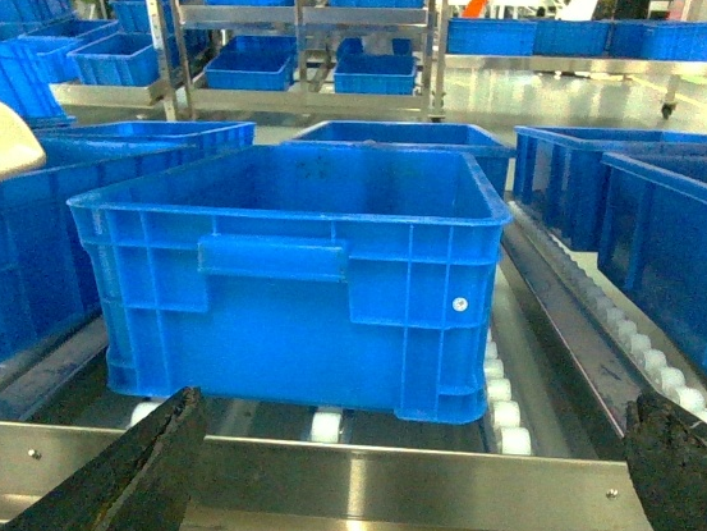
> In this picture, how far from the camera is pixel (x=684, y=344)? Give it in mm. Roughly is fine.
524mm
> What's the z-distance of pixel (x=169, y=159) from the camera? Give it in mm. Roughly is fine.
723mm
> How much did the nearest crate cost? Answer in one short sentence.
I can't tell the crate's price from the photo.
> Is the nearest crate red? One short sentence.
No, the nearest crate is blue.
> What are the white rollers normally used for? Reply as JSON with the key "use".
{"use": "letting crates or boxes roll along a conveyor"}
